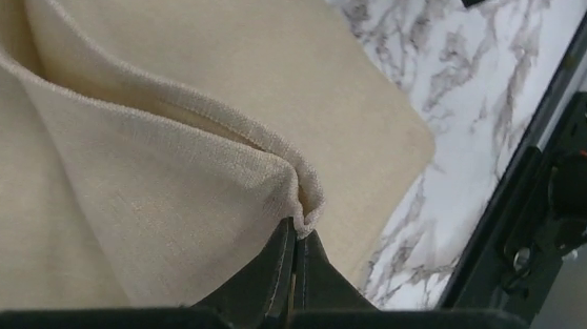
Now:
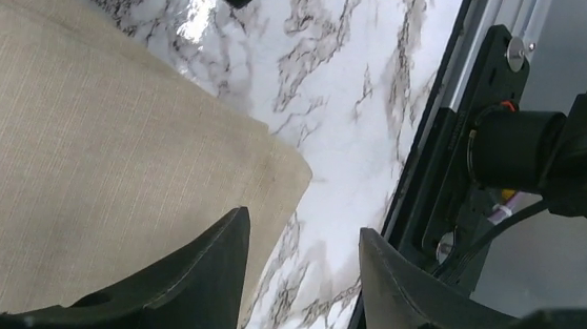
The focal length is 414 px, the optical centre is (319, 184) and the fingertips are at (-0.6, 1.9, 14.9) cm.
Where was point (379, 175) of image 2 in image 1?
[480, 181]
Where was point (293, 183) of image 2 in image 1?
[424, 150]
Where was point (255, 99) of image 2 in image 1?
[413, 98]
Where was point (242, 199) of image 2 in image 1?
[391, 150]
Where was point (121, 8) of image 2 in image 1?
[356, 21]
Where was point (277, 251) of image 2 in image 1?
[404, 211]
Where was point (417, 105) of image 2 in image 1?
[514, 136]
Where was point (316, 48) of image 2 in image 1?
[455, 75]
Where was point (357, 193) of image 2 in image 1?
[463, 190]
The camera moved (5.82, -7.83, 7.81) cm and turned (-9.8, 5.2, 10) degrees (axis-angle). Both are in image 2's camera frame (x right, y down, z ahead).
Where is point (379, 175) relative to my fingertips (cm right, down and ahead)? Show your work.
Same point in image 1: (480, 181)
Lens distortion: small
Without the rotation = (480, 181) rotated by (9.8, -5.2, -10) degrees = (432, 86)
Disparity in y = 86 - 175 = -89 px
Pixels from centre = 86 - 184 = -98 px
Depth = (focal length · move down - pixels from centre · move ahead) / disparity = (414 · (-7.83) - (-98) · 7.81) / (-89) = (-3241.62 - (-765.38)) / (-89) = -2476.24 / (-89) = 27.8 cm
Right of the camera = (x - centre x) · depth / focal length = (379 - 319) · 27.8 / 414 = 4.0 cm
Down from the camera = (y - centre y) · depth / focal length = (175 - 184) · 27.8 / 414 = -0.6 cm
From the fingertips = (right, down, depth) - fingertips = (4.0, -0.6, 27.8) - (-0.6, 1.9, 14.9) = (4.6, -2.5, 12.9) cm
Is that point where the fingertips would close? no
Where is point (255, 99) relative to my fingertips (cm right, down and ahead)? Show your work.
Same point in image 1: (413, 98)
Lens distortion: small
Without the rotation = (413, 98) rotated by (9.8, -5.2, -10) degrees = (355, 10)
Disparity in x = 355 - 255 = 100 px
Pixels from centre = 355 - 319 = 36 px
Depth = (focal length · move right - pixels from centre · move ahead) / disparity = (414 · 5.82 - 36 · 7.81) / 100 = (2409.48 - 281.16) / 100 = 2128.32 / 100 = 21.3 cm
Right of the camera = (x - centre x) · depth / focal length = (255 - 319) · 21.3 / 414 = -3.3 cm
Down from the camera = (y - centre y) · depth / focal length = (99 - 184) · 21.3 / 414 = -4.4 cm
From the fingertips = (right, down, depth) - fingertips = (-3.3, -4.4, 21.3) - (-0.6, 1.9, 14.9) = (-2.7, -6.3, 6.4) cm
Is that point where the fingertips would close? no
